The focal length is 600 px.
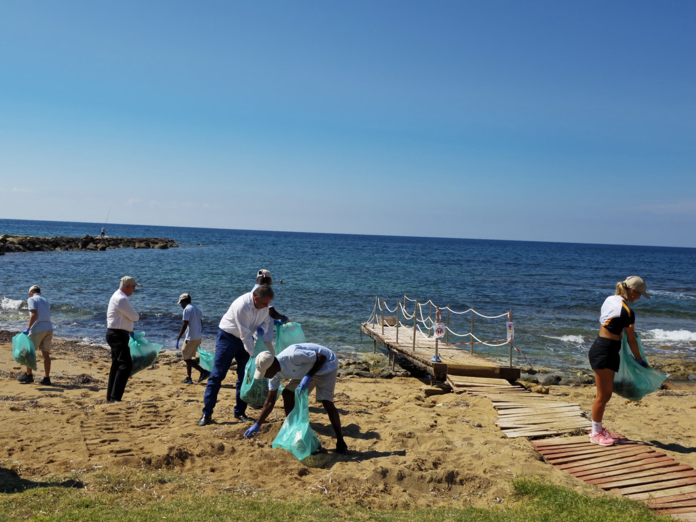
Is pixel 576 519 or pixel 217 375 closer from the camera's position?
pixel 576 519

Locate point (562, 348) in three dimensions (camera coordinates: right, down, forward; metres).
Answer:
(7.02, 2.95, 20.93)

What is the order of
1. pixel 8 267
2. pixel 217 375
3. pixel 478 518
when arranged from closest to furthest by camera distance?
pixel 478 518 → pixel 217 375 → pixel 8 267

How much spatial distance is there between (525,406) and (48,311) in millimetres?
7995

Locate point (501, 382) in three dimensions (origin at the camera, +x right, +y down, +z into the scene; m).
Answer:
(3.06, 2.49, 12.56)

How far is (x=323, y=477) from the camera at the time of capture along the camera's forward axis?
20.4 feet

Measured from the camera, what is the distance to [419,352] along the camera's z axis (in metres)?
15.3

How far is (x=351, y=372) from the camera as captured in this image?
49.8 ft

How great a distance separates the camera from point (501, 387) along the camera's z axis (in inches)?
477

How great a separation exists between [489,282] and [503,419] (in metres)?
39.0

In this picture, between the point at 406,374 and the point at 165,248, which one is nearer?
the point at 406,374

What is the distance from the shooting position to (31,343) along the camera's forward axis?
32.7 ft

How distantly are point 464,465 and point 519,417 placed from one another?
249cm

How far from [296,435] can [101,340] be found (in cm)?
1286

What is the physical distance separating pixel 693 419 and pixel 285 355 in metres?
7.00

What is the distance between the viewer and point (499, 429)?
8.60 m

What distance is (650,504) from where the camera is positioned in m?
6.15

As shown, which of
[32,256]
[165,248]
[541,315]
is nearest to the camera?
[541,315]

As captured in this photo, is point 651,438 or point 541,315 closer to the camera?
point 651,438

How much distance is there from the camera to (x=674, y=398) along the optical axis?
12874 millimetres

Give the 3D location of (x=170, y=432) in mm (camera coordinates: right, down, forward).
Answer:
(-2215, 2141, 7241)

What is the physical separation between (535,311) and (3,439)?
27791mm

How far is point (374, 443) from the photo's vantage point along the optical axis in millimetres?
7429
